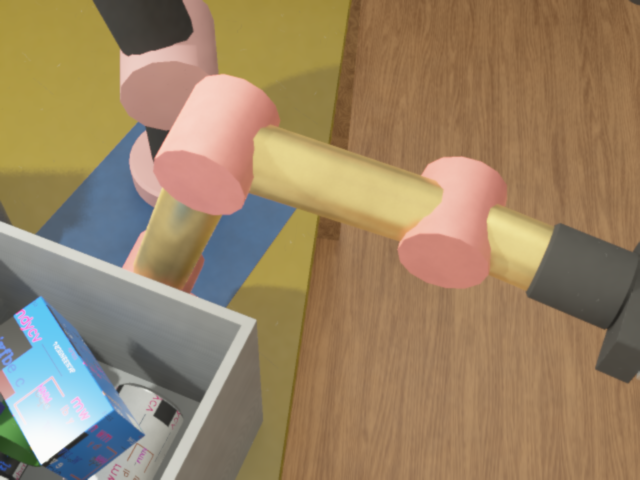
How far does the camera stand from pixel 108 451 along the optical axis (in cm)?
70.8

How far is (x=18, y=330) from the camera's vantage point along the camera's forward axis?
0.718 m

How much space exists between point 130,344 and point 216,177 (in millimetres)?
307

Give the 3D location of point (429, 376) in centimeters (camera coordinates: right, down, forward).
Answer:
(24.7, 30.8, 188.8)

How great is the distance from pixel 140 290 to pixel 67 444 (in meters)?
0.137

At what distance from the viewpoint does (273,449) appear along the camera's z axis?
856 millimetres

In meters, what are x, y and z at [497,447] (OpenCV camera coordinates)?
(0.382, 0.447, 1.801)

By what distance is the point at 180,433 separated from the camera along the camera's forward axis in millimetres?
858

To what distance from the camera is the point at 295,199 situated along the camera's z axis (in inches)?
23.85

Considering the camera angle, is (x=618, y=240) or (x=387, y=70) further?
(x=387, y=70)

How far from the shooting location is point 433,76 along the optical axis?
2413 millimetres

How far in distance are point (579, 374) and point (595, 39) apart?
3.693 feet

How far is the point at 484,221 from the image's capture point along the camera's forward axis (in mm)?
613

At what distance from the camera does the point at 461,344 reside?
1.936 metres

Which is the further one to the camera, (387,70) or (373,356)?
(387,70)

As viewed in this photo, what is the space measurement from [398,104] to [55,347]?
69.54 inches

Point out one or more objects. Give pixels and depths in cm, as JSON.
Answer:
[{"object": "box", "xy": [61, 394], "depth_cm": 68.2}]

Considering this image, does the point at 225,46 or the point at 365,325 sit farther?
the point at 365,325
